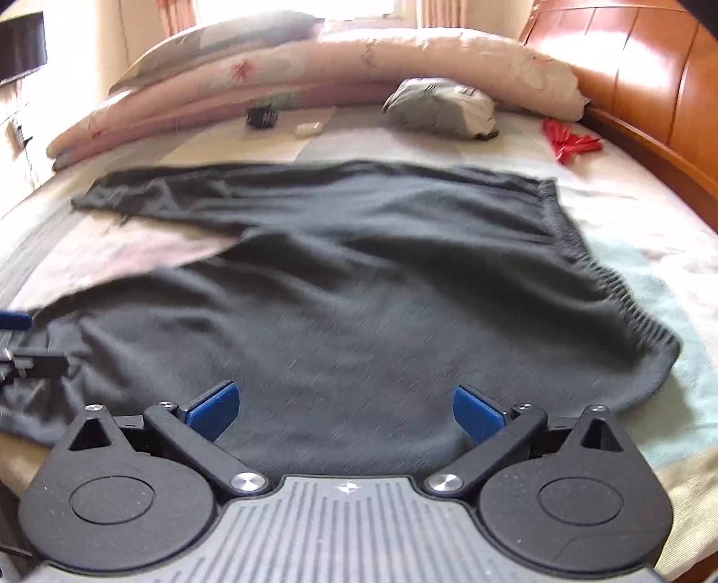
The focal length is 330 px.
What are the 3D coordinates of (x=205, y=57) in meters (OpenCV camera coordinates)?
(-0.420, -0.735, 0.700)

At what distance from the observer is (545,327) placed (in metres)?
0.191

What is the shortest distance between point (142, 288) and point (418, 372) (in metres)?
0.230

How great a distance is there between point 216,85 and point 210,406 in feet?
3.052

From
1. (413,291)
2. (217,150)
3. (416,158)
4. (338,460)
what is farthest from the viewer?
(217,150)

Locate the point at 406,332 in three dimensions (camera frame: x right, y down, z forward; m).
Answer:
(0.035, 0.014, 0.202)

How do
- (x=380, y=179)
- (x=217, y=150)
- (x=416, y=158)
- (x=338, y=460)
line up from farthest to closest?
(x=217, y=150)
(x=416, y=158)
(x=380, y=179)
(x=338, y=460)

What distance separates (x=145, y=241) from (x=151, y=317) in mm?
158

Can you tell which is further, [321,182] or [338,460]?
[321,182]

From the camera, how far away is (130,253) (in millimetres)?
313

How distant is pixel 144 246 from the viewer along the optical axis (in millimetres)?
318

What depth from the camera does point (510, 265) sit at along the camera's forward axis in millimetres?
210

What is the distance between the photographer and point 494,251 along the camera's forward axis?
0.714 feet

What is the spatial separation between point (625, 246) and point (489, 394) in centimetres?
25.5

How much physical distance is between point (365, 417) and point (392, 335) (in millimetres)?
58

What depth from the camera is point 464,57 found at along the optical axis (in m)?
0.612

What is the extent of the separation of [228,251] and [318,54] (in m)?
0.690

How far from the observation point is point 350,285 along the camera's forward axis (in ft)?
0.772

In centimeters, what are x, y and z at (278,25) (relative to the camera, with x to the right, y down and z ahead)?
(-19.6, -77.8, 65.5)

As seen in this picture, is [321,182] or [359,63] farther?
[359,63]

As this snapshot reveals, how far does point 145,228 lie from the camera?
35.4cm

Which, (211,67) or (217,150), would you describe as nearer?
(217,150)

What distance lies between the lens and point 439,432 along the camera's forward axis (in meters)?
0.153
